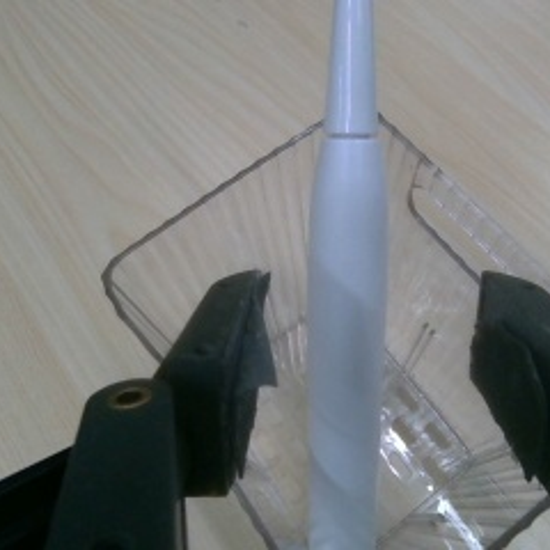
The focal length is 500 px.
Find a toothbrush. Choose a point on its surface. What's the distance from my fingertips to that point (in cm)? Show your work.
Where the fingertips would meet: at (364, 303), depth ~ 11.2 cm
Toothbrush: at (347, 232), depth ~ 13.3 cm
Ahead = object depth - fingertip depth = 13.3 - 11.2 = 2.1 cm
Right of the fingertips ~ -0.3 cm
Down from the fingertips ~ -1.8 cm
Straight-line distance = sqrt(ahead**2 + right**2 + down**2) = sqrt(2.1**2 + (-0.3)**2 + (-1.8)**2) = 2.8 cm
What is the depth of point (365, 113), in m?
0.12
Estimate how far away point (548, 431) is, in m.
0.08
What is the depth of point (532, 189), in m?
0.28
